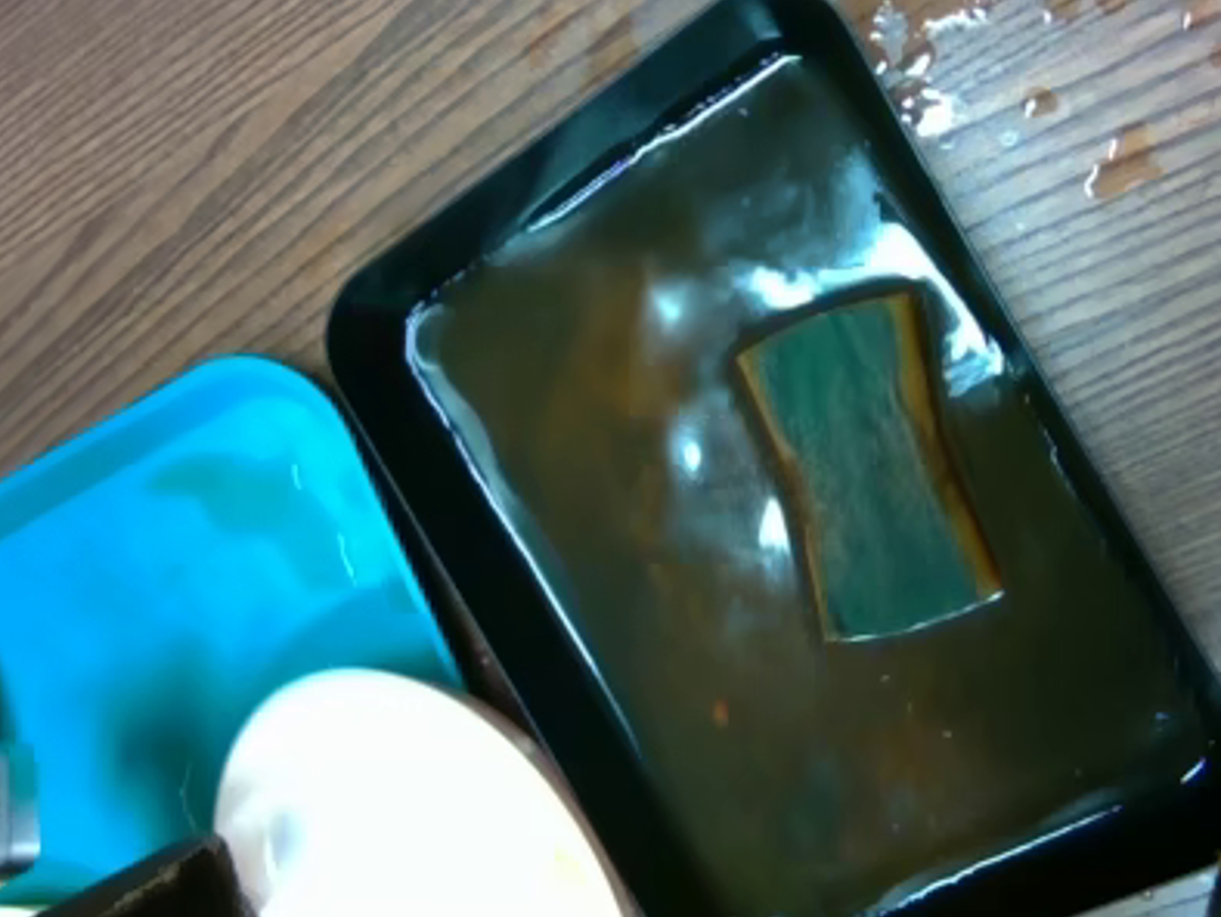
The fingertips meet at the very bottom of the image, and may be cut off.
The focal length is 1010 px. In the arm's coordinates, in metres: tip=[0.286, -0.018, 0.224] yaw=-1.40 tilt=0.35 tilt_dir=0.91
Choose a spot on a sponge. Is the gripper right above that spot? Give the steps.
Sponge: pixel (869, 460)
Going straight down, the gripper lands at: (900, 513)
Gap right in the image ≈ -0.009 m
Gap up in the image ≈ 0.017 m
Image right, in the arm's axes = (cos(yaw), sin(yaw)) = (cos(-1.40), sin(-1.40)) = (0.170, -0.985)
Image up, in the arm's axes = (-sin(yaw), cos(yaw)) = (0.985, 0.170)
Move = gap right · image right + gap up · image up = -0.009 · (0.170, -0.985) + 0.017 · (0.985, 0.170) = (0.015, 0.012) m
Goal = tip + move = (0.286, -0.018) + (0.015, 0.012) = (0.301, -0.006) m
Distance to move = √(0.015² + 0.012²) = 0.019 m
Lined up (within 0.02 m)? 0.019 < 0.02, so yes
